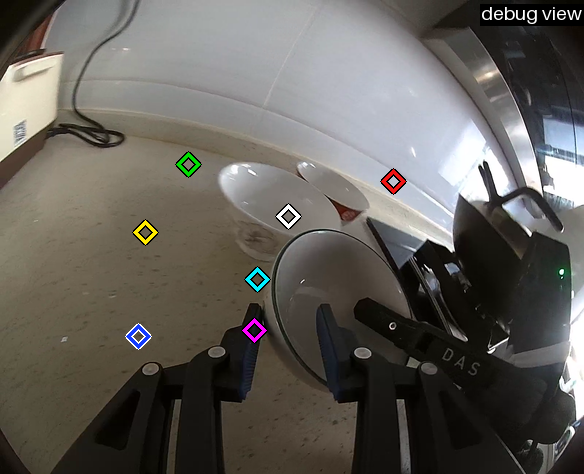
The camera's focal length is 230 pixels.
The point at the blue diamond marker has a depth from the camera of 11.2 cm.
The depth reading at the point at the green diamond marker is 28.3 cm.
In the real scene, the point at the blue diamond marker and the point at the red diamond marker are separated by 51.4 cm, point to point.
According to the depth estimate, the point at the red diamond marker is 44.9 cm from the camera.
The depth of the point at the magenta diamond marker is 9.3 cm.
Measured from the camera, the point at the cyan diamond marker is 19.1 cm away.
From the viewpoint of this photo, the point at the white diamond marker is 24.1 cm away.
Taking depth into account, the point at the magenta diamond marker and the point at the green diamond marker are 27.7 cm apart.
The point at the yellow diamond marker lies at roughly 17.2 cm from the camera.
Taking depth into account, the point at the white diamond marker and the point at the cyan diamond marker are 8.3 cm apart.
